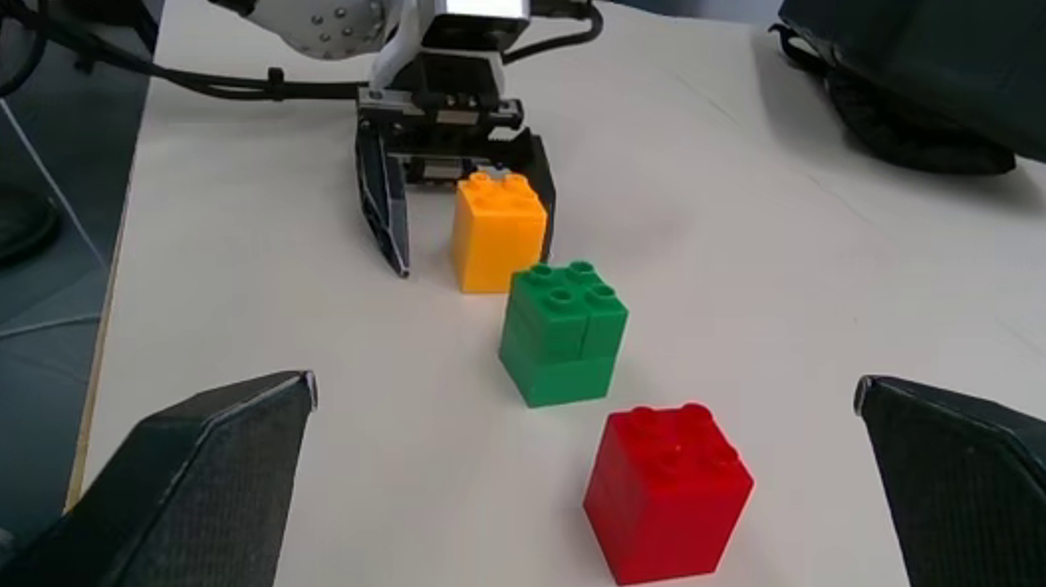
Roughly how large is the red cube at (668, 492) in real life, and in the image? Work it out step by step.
Real size ≈ 4.7 cm
Edge pixels: (656, 406), (680, 577)
Size in pixels = √((680 - 656)² + (577 - 406)²) = 173 px
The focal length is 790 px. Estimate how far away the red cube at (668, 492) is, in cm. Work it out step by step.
Distance = focal length · real size / size in pixels = 790 · 4.7 / 173 = 21.5 cm
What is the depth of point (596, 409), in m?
0.273
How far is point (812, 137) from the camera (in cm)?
58.7
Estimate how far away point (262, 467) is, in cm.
8.4
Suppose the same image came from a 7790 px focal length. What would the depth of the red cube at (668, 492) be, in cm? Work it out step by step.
Distance = focal length · real size / size in pixels = 7790 · 4.7 / 173 = 211.6 cm
